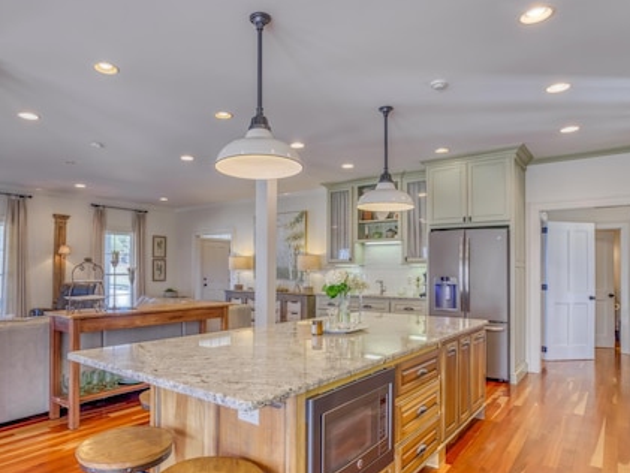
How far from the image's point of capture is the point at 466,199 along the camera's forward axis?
5.29m

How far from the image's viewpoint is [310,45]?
106 inches

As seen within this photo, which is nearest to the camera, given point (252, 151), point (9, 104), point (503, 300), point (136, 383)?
point (252, 151)

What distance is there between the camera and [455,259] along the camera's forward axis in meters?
5.31

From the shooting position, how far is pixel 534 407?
4.14 metres

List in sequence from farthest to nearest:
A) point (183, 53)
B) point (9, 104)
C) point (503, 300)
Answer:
point (503, 300), point (9, 104), point (183, 53)

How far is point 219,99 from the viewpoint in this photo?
3.47m

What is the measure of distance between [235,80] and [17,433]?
10.3 ft

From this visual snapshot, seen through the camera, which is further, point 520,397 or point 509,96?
point 520,397

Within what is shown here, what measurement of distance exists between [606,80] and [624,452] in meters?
2.58

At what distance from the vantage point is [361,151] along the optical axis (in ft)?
16.8

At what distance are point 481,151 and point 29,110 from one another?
4537 millimetres

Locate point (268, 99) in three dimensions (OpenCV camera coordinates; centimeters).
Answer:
(-38, -106, 345)

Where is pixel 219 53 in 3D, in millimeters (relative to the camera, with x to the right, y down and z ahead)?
(-603, -1130, 2727)

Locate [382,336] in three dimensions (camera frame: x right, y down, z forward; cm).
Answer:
(41, 62, 274)

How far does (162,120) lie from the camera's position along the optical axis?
394cm

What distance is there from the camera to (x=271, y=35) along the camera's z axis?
2.55 m

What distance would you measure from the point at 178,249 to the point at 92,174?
11.9 ft

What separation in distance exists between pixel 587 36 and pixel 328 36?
1456 millimetres

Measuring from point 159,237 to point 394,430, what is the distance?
8.03 metres

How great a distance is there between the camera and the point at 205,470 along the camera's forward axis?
1.56 m

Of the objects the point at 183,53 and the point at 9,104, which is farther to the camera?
the point at 9,104
